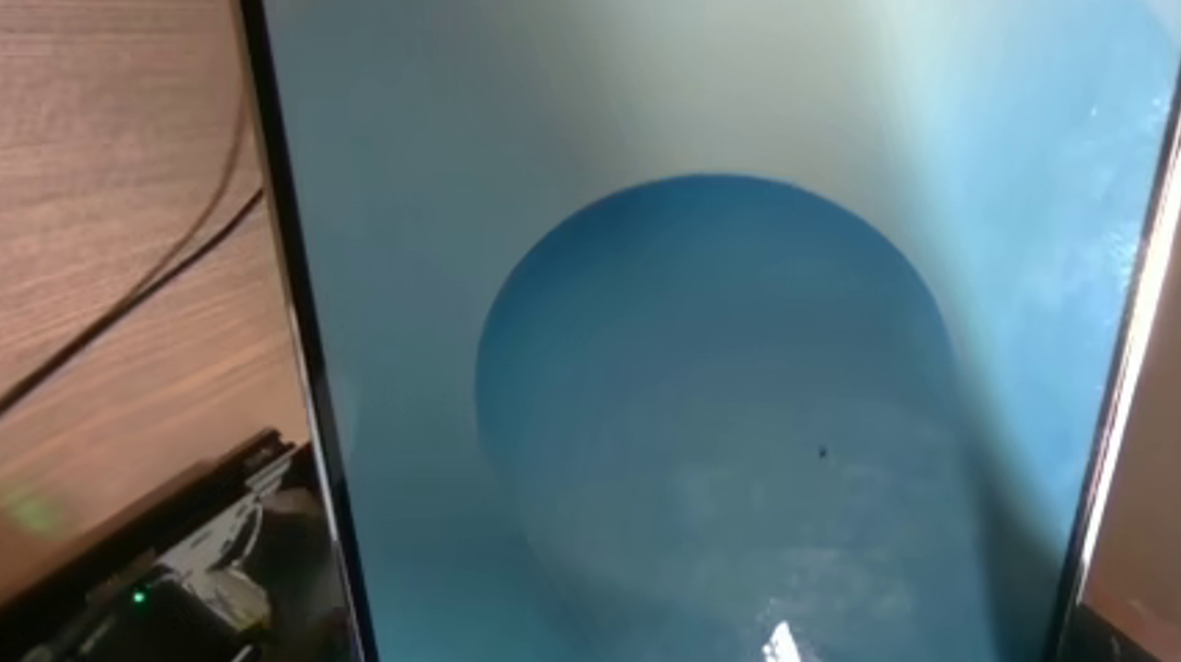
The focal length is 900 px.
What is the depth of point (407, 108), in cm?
7.6
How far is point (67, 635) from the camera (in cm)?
45.3
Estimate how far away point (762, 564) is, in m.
0.09
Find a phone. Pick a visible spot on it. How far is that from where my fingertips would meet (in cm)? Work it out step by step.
Where the fingertips would meet: at (696, 650), depth ≈ 9.5 cm
Phone: at (732, 100), depth ≈ 7.4 cm
Forward = object depth − fingertip depth = 7.4 − 9.5 = -2.1 cm
Right of the fingertips ≈ 0.3 cm
Down from the fingertips ≈ -5.3 cm
Straight-line distance = √(forward² + right² + down²) = √((-2.1)² + 0.3² + (-5.3)²) = 5.7 cm
